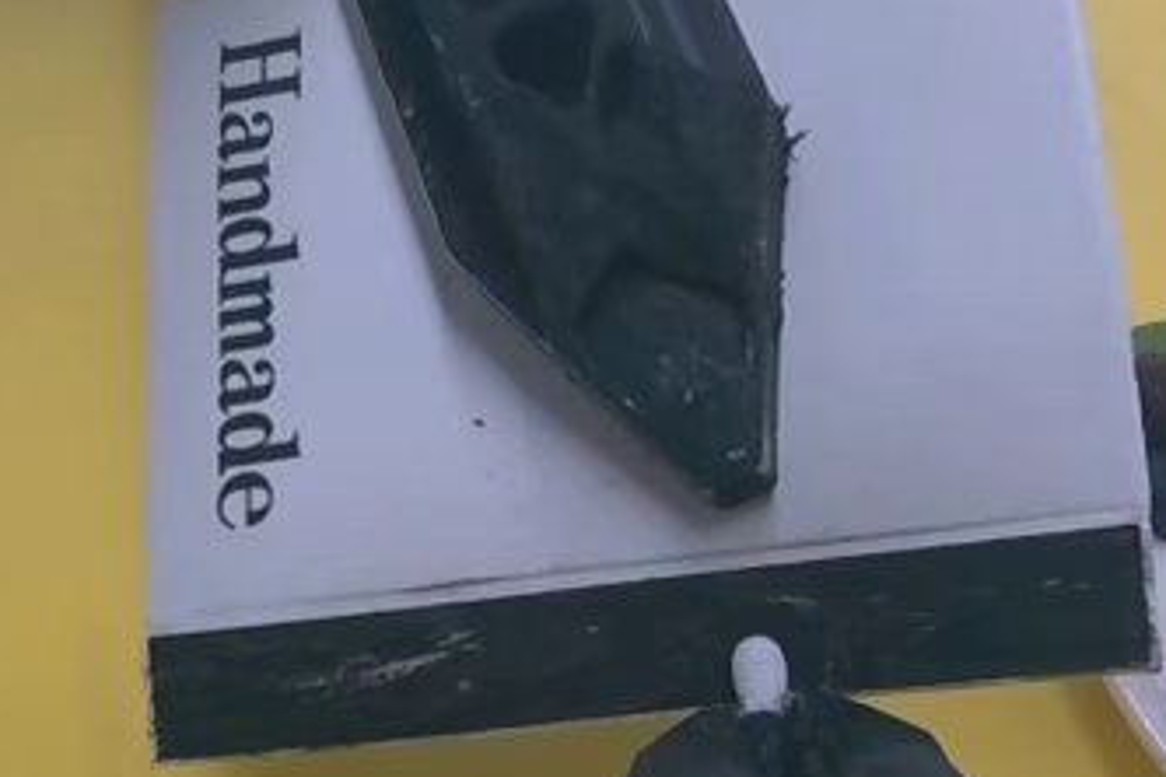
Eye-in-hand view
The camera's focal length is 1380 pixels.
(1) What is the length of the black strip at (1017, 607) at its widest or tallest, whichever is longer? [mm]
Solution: 80 mm.
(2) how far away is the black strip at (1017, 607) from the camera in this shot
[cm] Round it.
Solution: 10 cm.
